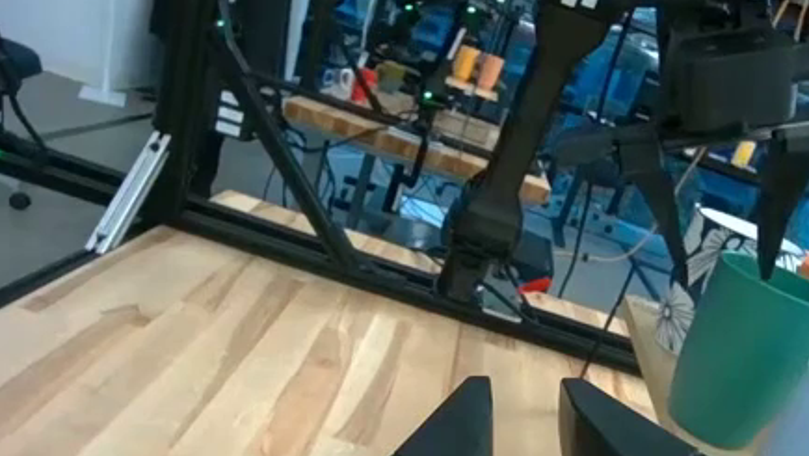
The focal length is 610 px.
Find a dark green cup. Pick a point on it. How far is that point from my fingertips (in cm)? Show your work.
Where the fingertips would meet: pixel (540, 401), depth ≈ 10.9 cm
Dark green cup: pixel (769, 322), depth ≈ 32.1 cm
Ahead = object depth − fingertip depth = 32.1 − 10.9 = 21.2 cm
Right of the fingertips ≈ 14.2 cm
Down from the fingertips ≈ -0.5 cm
Total distance = √(ahead² + right² + down²) = √(21.2² + 14.2² + (-0.5)²) = 25.5 cm
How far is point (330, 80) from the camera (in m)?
1.879
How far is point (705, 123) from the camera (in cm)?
30.0
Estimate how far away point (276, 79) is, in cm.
168.7
